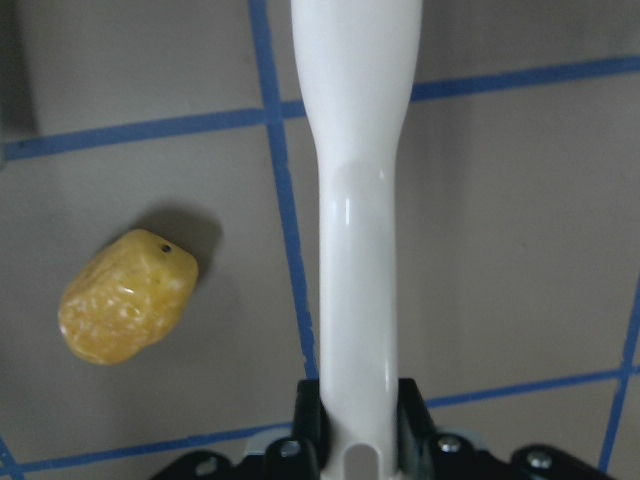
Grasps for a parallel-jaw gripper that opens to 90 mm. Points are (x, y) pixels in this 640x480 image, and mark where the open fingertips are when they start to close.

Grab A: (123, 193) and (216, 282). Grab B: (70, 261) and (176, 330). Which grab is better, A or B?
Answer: B

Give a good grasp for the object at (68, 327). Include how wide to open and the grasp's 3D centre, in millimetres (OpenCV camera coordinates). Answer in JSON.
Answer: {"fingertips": [[80, 246], [185, 326]], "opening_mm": 80, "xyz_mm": [-119, 32, 287]}

